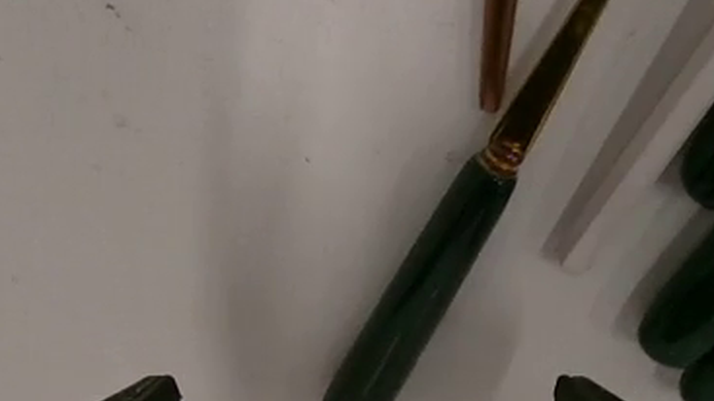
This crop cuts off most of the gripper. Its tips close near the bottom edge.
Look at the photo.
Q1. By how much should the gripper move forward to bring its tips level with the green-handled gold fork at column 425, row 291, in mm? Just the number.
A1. 22

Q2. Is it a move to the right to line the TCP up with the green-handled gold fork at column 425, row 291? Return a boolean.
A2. True

